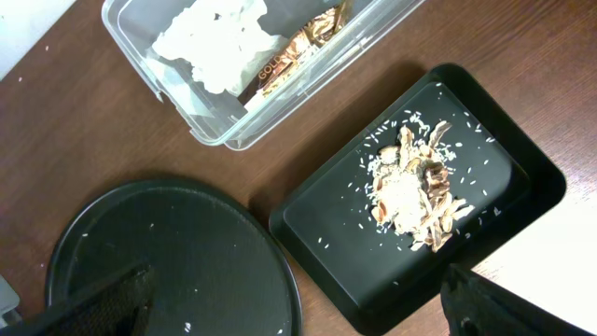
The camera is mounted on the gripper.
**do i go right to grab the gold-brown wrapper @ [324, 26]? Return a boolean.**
True

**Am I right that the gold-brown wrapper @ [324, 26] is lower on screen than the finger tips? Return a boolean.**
False.

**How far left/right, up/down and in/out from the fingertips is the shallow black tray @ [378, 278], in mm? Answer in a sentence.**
For the tool tip to get to the shallow black tray @ [378, 278], move it 99 mm to the right, 205 mm down and 207 mm forward.

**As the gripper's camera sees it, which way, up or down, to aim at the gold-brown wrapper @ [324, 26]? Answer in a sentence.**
In the wrist camera image, pointing straight at the gold-brown wrapper @ [324, 26] requires the gripper to move up.

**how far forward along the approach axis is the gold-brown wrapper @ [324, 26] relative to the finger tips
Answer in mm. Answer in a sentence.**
The forward distance from the fingertips along the gripper's pointing direction to the gold-brown wrapper @ [324, 26] is 300 mm.

